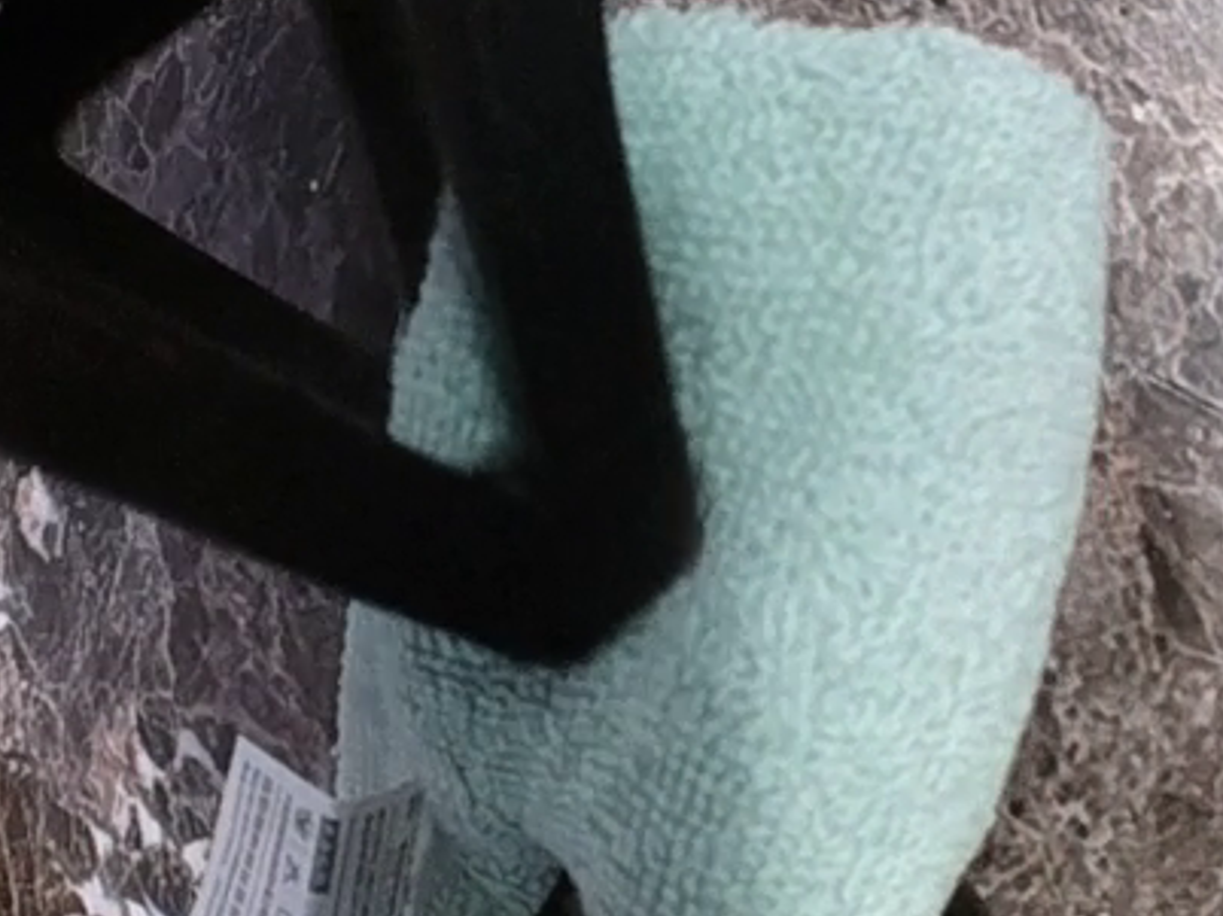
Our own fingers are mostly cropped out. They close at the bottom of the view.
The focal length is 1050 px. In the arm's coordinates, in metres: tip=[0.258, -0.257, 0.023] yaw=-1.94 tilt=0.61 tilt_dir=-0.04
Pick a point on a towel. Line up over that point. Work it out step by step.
Towel: at (768, 777)
Spot straight below the gripper: (763, 901)
Error right in the picture ~ 0.006 m
Error up in the picture ~ 0.021 m
Picture right, in the arm's axes = (cos(yaw), sin(yaw)) = (cos(-1.94), sin(-1.94)) = (-0.361, -0.933)
Picture up, in the arm's axes = (-sin(yaw), cos(yaw)) = (0.933, -0.361)
Move = error right * picture right + error up * picture up = 0.006 * (-0.361, -0.933) + 0.021 * (0.933, -0.361) = (0.017, -0.013) m
Goal = tip + move = (0.258, -0.257) + (0.017, -0.013) = (0.275, -0.270) m
Distance to move = sqrt(0.017**2 + (-0.013)**2) = 0.021 m
Already lined up (within 0.02 m)? 0.021 >= 0.02, so no
